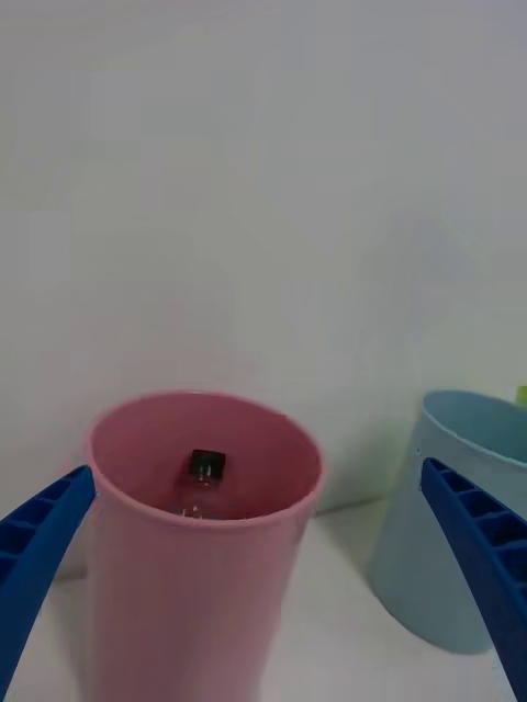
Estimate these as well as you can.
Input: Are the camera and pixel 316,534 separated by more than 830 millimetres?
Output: Nope.
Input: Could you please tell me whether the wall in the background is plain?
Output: Yes, it is plain.
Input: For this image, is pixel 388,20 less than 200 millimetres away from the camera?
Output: Nope.
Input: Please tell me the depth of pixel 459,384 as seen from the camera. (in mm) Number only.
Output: 605
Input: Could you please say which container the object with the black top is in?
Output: The object with the black top is in the pink container.
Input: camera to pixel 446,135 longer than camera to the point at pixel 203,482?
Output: Yep.
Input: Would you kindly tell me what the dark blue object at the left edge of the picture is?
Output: It is one of the gripper's fingers.
